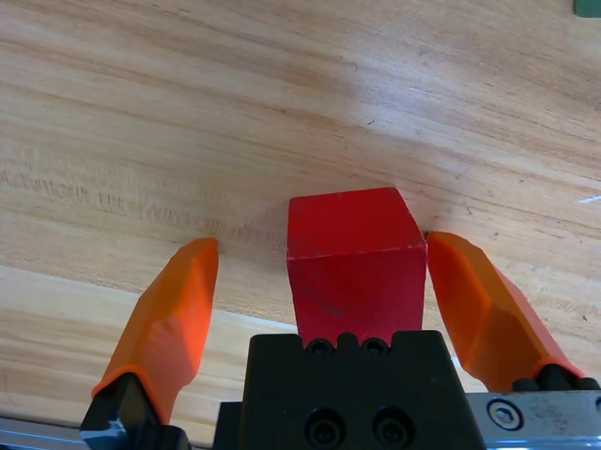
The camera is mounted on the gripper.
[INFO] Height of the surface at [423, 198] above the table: 0.0 cm
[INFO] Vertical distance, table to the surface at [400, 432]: 8.9 cm
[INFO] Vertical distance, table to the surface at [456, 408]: 8.7 cm
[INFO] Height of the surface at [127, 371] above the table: 7.3 cm
